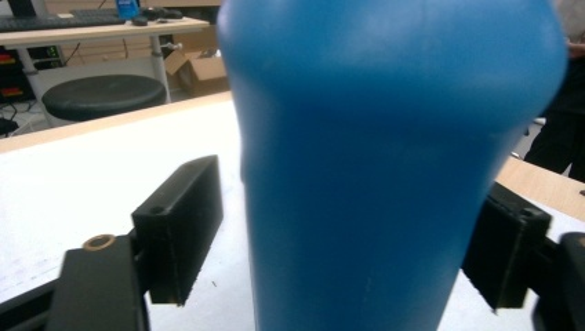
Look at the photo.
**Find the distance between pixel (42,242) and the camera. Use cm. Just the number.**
21.0

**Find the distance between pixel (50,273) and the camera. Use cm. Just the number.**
18.8

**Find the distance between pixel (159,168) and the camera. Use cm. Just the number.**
29.4

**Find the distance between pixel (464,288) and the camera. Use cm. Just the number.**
19.1

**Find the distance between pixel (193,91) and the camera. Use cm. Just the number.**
224.9

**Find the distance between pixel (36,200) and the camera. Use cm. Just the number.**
24.7

